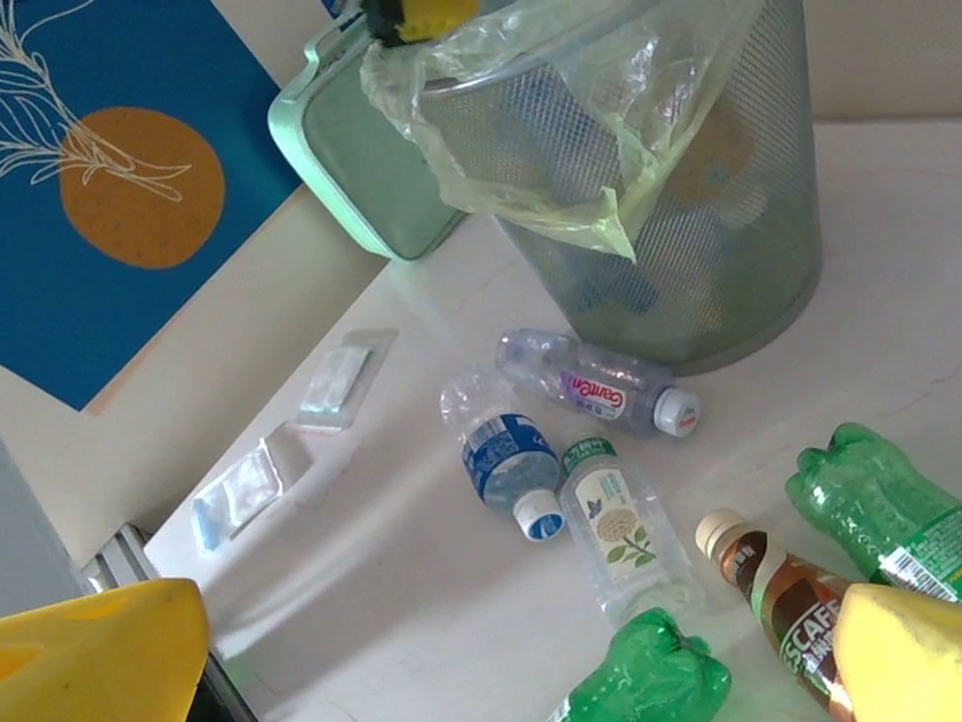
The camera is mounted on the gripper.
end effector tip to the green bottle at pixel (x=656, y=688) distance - 25.7 centimeters
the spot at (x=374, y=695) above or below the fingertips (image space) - below
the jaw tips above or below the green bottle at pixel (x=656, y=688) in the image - above
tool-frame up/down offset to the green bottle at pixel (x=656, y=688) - 20.2 centimeters down
